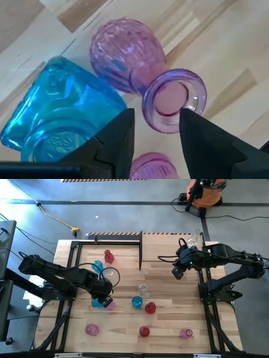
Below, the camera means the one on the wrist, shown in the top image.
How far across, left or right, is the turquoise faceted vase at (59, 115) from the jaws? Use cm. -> From here, 5.9 centimetres left.
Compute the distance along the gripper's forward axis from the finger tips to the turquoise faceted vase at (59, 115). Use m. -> 0.023 metres in the pointing direction.
